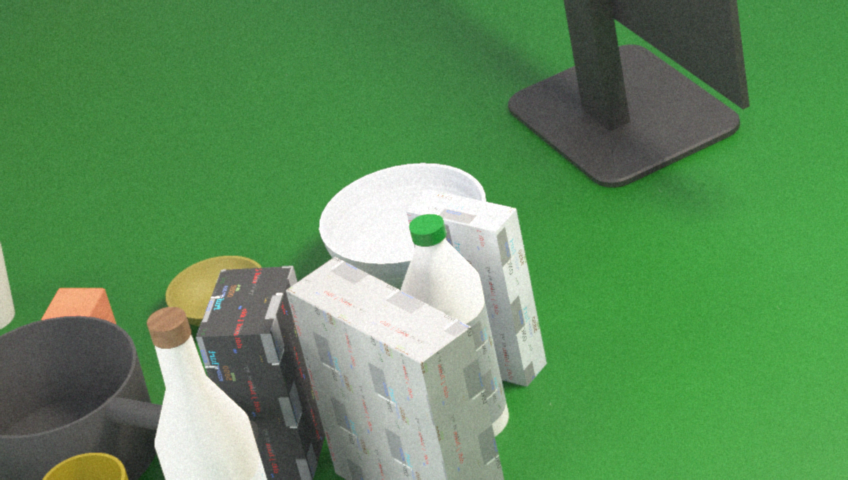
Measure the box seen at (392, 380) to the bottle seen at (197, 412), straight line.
Around 0.17 metres.
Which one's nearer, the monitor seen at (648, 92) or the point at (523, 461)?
The point at (523, 461), it seems.
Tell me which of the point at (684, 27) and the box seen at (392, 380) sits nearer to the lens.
The box seen at (392, 380) sits closer.
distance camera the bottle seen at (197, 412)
That's 1.81 metres.
